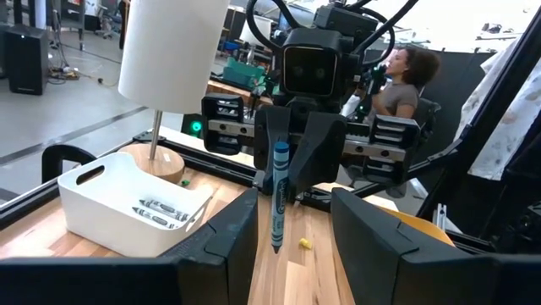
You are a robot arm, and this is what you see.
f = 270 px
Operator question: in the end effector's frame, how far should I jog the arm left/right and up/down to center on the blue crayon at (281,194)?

left 0.005 meters, then down 0.025 meters

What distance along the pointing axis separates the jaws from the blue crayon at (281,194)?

0.054 meters

